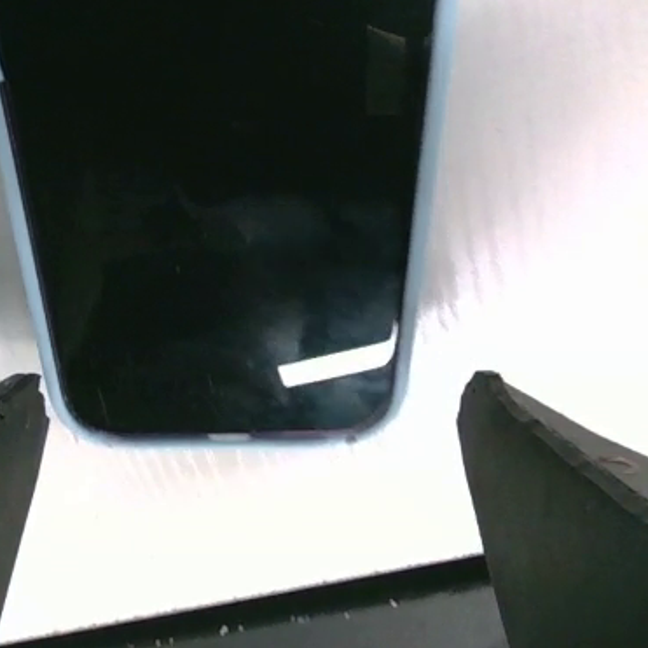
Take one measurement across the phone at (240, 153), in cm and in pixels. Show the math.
True size ≈ 7.9 cm
Edges: (13, 153), (432, 153)
Size in the image = 432 - 13 = 419 px
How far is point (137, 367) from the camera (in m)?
0.168
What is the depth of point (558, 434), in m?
0.109
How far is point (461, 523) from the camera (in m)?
0.201
